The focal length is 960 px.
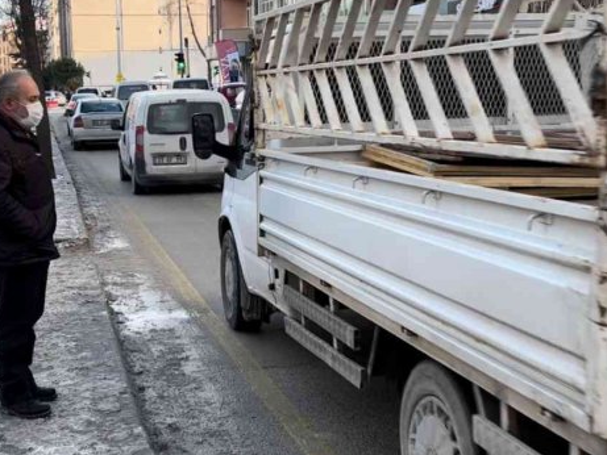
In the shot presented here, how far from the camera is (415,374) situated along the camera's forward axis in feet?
13.1

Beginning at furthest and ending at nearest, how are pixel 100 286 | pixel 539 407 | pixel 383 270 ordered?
1. pixel 100 286
2. pixel 383 270
3. pixel 539 407

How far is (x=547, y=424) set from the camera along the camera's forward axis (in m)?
2.93

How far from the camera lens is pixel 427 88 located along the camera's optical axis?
13.3 feet

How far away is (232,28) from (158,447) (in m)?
57.7

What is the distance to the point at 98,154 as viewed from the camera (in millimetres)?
27729

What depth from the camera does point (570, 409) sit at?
275 cm

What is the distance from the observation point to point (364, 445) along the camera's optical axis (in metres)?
5.01

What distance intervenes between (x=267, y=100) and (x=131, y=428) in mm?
2412

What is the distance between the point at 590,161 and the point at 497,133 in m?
1.77

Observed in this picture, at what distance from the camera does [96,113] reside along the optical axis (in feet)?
94.1

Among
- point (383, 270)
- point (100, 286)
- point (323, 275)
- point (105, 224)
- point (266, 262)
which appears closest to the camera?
point (383, 270)

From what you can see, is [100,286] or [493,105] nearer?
[493,105]

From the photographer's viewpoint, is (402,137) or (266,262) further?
(266,262)

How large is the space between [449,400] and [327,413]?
1.92m

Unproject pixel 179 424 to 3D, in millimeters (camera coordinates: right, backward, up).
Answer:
(-684, -5267, -1093)

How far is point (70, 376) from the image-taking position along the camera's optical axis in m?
5.73

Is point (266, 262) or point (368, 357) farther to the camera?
point (266, 262)

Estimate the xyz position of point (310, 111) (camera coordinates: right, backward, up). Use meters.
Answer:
(0.03, -5.35, 0.64)

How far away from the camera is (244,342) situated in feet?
23.0

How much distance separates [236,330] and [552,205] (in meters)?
4.64

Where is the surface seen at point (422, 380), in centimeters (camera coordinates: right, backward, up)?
(47, -392, -62)

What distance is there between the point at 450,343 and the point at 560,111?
199 centimetres
